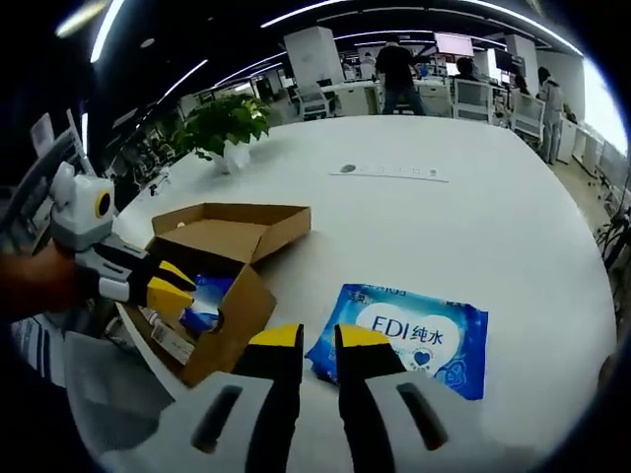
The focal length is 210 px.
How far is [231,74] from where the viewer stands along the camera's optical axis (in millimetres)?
4406

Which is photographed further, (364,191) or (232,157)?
(232,157)

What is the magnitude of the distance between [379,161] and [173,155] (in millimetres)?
6089

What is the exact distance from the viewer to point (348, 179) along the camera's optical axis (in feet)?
1.535

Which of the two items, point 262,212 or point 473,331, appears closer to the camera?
point 473,331

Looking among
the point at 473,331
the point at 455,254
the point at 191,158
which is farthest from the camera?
the point at 191,158

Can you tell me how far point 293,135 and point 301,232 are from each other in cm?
72.3

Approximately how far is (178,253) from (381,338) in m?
0.360

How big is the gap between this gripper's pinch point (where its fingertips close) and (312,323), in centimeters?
12.9

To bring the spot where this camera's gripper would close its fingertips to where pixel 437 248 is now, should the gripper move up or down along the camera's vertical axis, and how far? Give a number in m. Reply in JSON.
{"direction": "up", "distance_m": 0.032}

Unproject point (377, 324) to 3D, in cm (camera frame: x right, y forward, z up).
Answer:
(6.0, 18.6, -9.1)

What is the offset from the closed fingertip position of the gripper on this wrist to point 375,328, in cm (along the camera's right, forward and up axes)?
(4.7, 5.6, -3.9)

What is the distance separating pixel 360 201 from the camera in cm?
39.6

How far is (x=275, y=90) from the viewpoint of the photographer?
4667 mm

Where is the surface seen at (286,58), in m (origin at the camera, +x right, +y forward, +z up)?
(-0.791, 4.030, 4.638)

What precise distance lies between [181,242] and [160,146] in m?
6.581

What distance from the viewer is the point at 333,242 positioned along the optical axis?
333 mm

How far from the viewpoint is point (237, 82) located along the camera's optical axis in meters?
4.569

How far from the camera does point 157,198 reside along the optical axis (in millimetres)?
853

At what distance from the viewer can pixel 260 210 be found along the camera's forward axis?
1.273ft

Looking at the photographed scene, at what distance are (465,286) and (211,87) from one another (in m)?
7.133

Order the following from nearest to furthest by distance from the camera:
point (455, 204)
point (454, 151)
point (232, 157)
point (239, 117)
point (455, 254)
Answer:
point (455, 254) < point (455, 204) < point (454, 151) < point (239, 117) < point (232, 157)

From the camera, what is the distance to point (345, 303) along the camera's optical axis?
21.3 centimetres

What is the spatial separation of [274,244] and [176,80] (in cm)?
679.8

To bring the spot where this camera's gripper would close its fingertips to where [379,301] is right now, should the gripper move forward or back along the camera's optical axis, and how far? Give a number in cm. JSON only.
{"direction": "forward", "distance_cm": 7.8}

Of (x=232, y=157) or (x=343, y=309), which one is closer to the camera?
(x=343, y=309)

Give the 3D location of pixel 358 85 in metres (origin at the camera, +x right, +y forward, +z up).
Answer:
(0.614, 2.423, 2.154)
